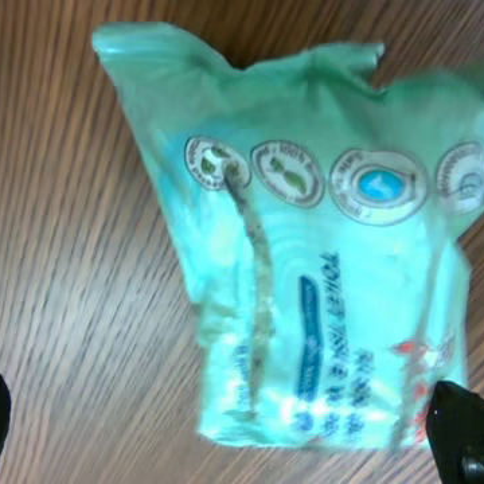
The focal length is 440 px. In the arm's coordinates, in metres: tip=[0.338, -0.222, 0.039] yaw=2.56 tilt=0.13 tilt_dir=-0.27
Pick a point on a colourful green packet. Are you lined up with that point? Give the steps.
Colourful green packet: at (327, 176)
Spot straight below the gripper: (237, 281)
Gap right in the image ≈ 0.020 m
Gap up in the image ≈ 0.046 m
Image right, in the arm's axes = (cos(yaw), sin(yaw)) = (cos(2.56), sin(2.56)) = (-0.836, 0.549)
Image up, in the arm's axes = (-sin(yaw), cos(yaw)) = (-0.549, -0.836)
Move = gap right × image right + gap up × image up = 0.020 × (-0.836, 0.549) + 0.046 × (-0.549, -0.836) = (-0.042, -0.027) m
New position = tip + move = (0.338, -0.222) + (-0.042, -0.027) = (0.296, -0.249) m
Length of the move = √((-0.042)² + (-0.027)²) = 0.050 m
Lined up (within 0.02 m)? 0.050 ≥ 0.02, so no
